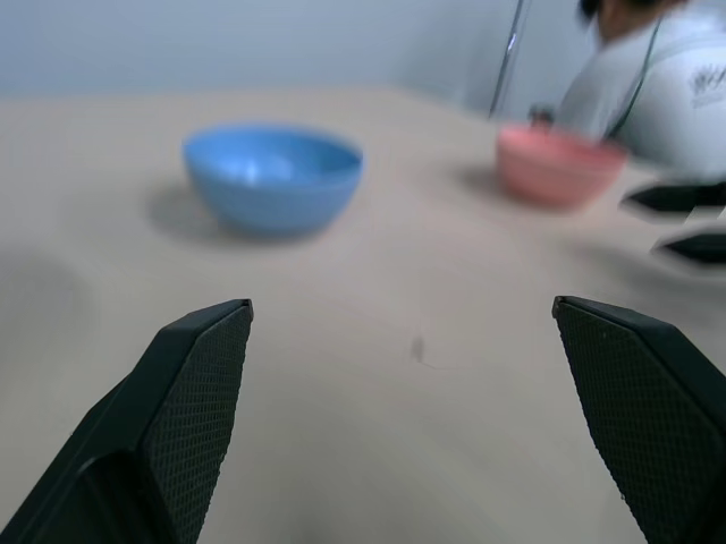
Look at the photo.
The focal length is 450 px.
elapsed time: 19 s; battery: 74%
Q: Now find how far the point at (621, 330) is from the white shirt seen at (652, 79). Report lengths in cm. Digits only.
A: 100.3
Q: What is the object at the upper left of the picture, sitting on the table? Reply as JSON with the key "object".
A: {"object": "blue bowl"}
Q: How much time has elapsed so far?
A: 19 seconds have elapsed so far.
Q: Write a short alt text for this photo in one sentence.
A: A blue bowl and a pink bowl sit on a pale tabletop, seen between the dark jaws of a gripper, with a person in white in the background.
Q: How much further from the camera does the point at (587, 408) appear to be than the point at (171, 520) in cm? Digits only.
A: 2.8
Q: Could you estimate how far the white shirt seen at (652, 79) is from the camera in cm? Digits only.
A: 84.9
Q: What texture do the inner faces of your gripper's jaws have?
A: A fine grid-like texture
